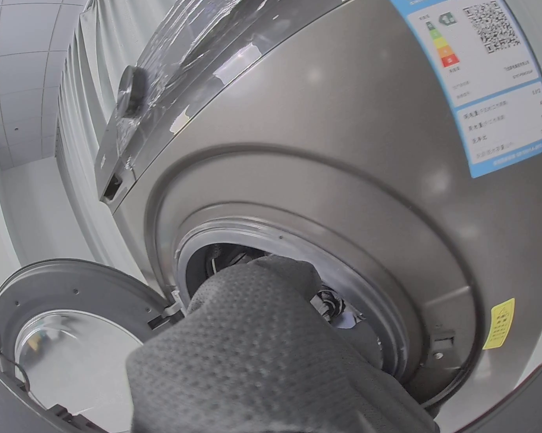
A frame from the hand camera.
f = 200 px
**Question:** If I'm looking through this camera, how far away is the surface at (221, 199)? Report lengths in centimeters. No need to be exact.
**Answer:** 19

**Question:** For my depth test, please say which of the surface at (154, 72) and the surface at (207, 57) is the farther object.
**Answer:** surface at (154, 72)

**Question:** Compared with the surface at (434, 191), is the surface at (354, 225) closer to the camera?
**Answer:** Nope

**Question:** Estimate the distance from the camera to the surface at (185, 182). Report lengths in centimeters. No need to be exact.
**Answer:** 20

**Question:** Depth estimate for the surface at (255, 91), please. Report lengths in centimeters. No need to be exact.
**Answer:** 12

